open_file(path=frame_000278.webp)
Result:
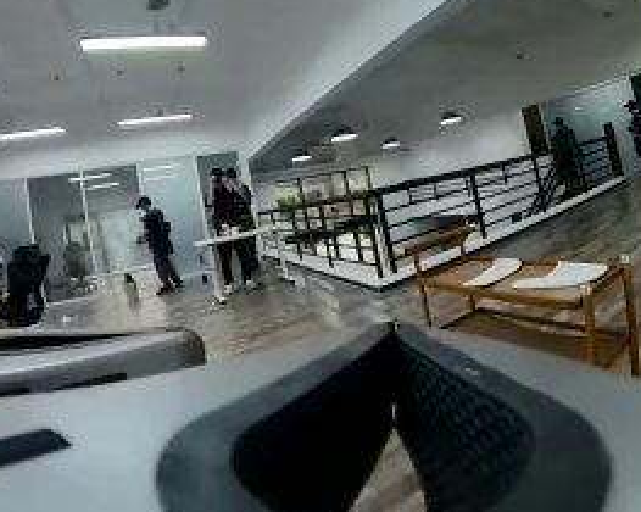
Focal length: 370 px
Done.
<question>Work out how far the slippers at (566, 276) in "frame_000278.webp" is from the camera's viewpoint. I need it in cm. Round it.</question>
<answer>Its depth is about 88 cm.</answer>
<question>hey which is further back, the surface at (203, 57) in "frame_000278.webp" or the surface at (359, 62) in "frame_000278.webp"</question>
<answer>The surface at (203, 57) in "frame_000278.webp" sits farther back.</answer>
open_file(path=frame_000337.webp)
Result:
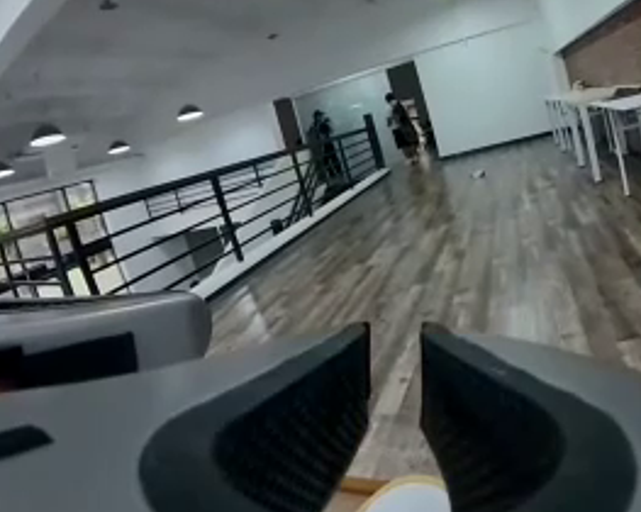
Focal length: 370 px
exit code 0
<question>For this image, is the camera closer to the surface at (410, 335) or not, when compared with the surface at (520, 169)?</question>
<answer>yes</answer>
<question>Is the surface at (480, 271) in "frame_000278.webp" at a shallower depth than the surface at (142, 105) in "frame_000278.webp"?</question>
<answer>yes</answer>
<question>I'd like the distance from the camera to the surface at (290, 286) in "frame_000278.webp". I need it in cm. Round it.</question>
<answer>The surface at (290, 286) in "frame_000278.webp" sits about 489 cm away.</answer>
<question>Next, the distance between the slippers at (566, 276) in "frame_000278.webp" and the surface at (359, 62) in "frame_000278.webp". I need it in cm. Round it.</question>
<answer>Close to 278 cm.</answer>
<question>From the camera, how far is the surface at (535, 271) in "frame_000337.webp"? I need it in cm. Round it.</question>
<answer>It's roughly 181 cm from the lens.</answer>
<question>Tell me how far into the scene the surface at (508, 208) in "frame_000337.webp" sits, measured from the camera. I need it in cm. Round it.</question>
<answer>Approximately 289 cm.</answer>
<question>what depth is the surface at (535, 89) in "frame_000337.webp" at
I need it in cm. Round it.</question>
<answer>415 cm or so.</answer>
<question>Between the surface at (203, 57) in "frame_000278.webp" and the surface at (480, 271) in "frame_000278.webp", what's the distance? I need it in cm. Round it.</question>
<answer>Best guess: 563 cm.</answer>
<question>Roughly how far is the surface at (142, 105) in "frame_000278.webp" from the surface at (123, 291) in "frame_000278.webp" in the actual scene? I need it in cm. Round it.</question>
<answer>Somewhere around 314 cm.</answer>
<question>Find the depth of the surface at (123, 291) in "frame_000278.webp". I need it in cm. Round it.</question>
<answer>I'd estimate 628 cm.</answer>
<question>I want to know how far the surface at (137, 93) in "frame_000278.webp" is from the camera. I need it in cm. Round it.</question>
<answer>Approximately 590 cm.</answer>
